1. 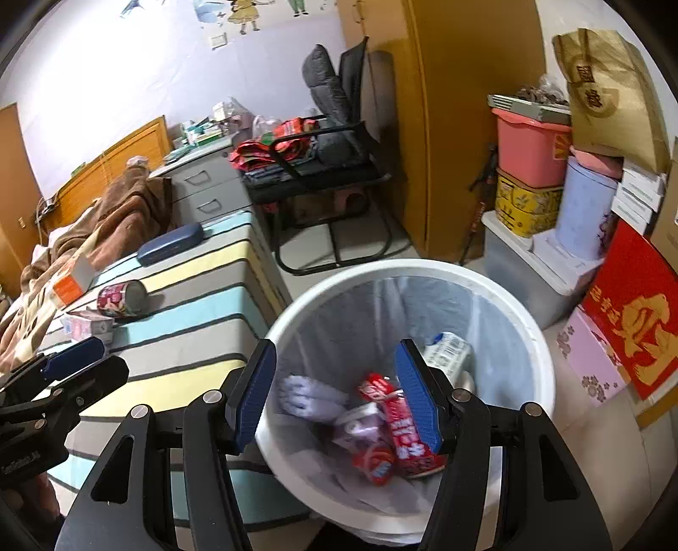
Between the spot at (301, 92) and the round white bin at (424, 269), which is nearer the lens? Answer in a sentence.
The round white bin at (424, 269) is in front.
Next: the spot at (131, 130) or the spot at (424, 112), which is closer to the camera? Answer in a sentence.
The spot at (424, 112) is closer.
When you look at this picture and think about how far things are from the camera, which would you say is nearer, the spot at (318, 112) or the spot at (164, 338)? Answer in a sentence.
The spot at (164, 338) is in front.
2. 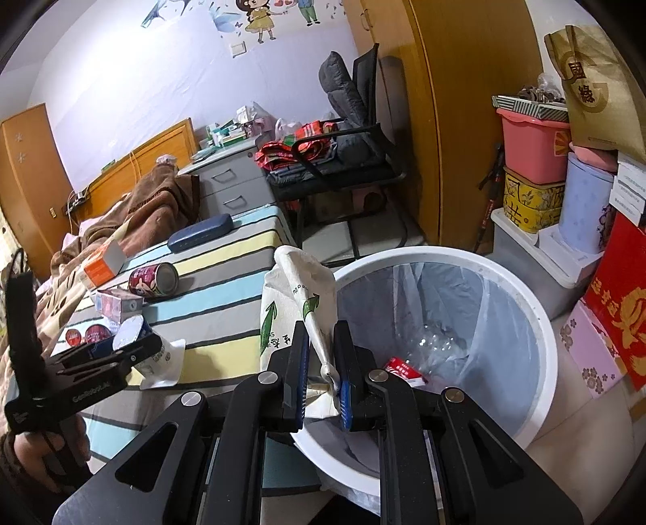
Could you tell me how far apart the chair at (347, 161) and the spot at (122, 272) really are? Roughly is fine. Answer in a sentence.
The distance is about 74 centimeters.
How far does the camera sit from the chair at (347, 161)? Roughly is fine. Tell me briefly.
78 centimeters, roughly.
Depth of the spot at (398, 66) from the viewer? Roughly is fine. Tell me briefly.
60 centimeters or so.
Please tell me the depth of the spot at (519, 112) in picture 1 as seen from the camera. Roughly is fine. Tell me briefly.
43 centimeters from the camera.
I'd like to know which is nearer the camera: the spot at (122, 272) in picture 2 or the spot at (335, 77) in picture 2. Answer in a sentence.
The spot at (122, 272) in picture 2 is closer.
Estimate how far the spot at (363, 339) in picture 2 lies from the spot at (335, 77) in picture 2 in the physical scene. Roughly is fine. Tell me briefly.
Just about 75 centimeters.
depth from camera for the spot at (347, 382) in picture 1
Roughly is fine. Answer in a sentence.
It's roughly 29 centimeters from the lens.
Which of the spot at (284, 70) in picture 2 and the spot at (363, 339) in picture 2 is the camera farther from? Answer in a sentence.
The spot at (284, 70) in picture 2 is the more distant one.
